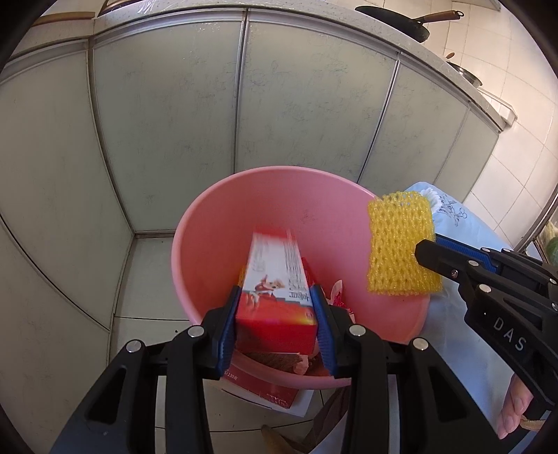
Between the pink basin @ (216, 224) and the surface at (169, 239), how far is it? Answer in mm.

612 millimeters

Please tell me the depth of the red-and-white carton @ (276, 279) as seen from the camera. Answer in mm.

118 millimeters

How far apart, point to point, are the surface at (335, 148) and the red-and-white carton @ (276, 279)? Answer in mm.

543 millimeters

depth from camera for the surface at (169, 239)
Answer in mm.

721 millimeters

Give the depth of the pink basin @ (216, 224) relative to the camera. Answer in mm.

209 millimeters

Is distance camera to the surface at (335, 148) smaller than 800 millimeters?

yes

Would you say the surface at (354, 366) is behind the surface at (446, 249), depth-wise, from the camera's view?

no

